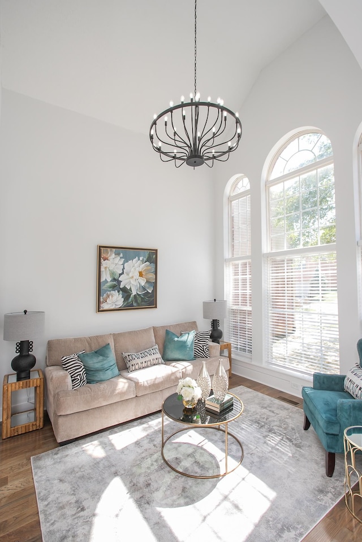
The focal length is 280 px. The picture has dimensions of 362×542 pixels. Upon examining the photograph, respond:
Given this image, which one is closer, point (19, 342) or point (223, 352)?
point (19, 342)

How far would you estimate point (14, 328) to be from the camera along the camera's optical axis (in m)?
3.00

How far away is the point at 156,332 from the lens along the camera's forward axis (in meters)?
4.41

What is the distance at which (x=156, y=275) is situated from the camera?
15.3 feet

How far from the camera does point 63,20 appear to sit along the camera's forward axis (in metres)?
3.21

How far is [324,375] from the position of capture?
2.98 meters

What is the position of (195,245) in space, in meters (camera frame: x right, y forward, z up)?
(0.28, 5.25, 0.48)

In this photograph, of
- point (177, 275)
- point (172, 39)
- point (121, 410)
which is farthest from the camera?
point (177, 275)

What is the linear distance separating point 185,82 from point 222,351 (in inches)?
178

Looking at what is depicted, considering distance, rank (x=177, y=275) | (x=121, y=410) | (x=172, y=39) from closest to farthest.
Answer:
(x=121, y=410), (x=172, y=39), (x=177, y=275)

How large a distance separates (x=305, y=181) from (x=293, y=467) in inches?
140

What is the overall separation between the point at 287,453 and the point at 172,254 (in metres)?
3.26

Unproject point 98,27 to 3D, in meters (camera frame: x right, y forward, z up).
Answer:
(-1.01, 3.38, 2.97)

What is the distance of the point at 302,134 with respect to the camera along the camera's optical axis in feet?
13.5

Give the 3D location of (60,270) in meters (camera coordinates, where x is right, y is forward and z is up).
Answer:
(-1.64, 3.79, 0.01)

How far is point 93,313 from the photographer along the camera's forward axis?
4.04m

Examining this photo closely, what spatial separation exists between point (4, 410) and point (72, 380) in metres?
0.71

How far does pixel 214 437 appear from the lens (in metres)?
2.94

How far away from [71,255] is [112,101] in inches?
93.0

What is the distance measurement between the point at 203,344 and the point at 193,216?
2.35 metres

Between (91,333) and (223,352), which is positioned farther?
(223,352)

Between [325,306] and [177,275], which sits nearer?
[325,306]

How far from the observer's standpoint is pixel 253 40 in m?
4.04
